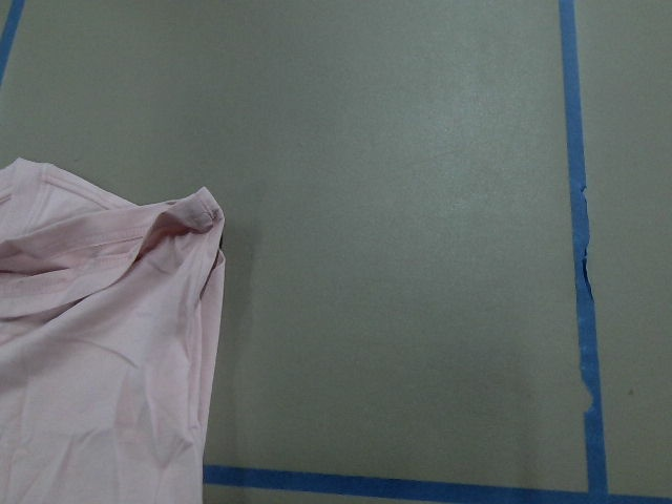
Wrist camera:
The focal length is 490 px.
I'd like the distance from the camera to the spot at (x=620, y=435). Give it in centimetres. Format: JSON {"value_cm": 26.0}
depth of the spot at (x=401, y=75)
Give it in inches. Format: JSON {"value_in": 12.9}
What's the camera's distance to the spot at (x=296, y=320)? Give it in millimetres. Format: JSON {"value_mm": 287}
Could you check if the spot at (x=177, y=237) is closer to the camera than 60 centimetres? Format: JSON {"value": true}
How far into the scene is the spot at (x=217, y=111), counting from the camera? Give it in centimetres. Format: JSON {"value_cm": 32.8}
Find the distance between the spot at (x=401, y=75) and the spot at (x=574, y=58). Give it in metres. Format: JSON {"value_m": 0.115}
